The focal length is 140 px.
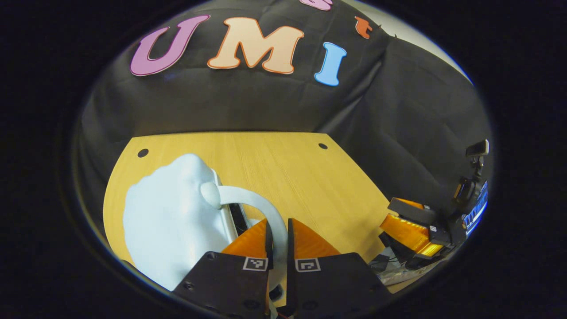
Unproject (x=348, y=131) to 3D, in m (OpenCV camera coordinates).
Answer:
(0.432, -0.230, 0.852)

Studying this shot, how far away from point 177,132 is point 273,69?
0.507m

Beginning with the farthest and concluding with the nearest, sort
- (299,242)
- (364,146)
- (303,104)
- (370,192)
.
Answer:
(364,146) → (303,104) → (370,192) → (299,242)

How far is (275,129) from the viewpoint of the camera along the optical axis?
0.707 metres

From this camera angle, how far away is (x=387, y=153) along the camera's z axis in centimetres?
75.3

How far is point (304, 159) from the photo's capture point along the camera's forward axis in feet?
1.935

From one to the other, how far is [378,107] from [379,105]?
0.023 meters

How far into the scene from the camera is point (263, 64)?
1.343ft

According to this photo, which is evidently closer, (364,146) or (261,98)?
(261,98)

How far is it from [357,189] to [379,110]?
68.7cm

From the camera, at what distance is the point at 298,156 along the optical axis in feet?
1.956

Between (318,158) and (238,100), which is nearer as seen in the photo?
(238,100)

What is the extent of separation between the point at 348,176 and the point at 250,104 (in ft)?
1.807

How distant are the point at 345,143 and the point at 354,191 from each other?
50.4 cm

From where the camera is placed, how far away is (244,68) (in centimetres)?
40.0

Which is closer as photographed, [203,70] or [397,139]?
[203,70]

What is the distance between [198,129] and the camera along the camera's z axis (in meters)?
0.527

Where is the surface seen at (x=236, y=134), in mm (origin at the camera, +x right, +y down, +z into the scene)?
(-216, -148, 615)

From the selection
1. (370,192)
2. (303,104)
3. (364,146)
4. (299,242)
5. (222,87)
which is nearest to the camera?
(299,242)

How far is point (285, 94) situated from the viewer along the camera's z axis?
564 mm

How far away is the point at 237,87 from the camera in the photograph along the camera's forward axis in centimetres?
45.7

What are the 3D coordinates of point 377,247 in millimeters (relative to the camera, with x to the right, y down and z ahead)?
(314, 325, 310)

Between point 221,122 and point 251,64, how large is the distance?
0.309 meters
